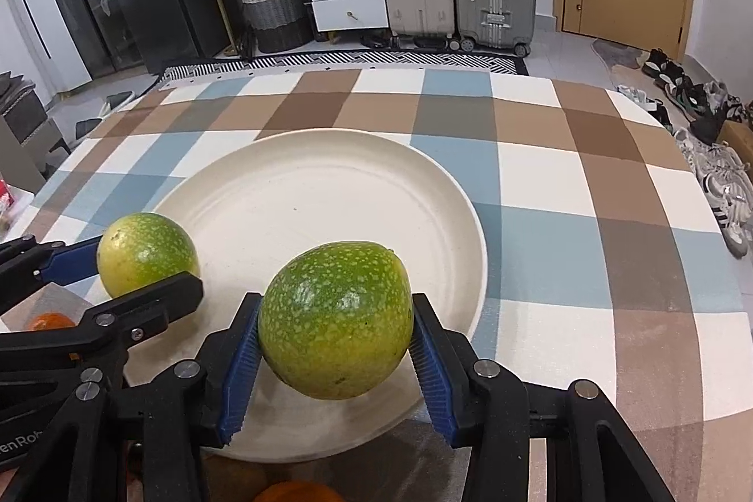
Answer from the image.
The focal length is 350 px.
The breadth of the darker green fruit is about 2 inches.
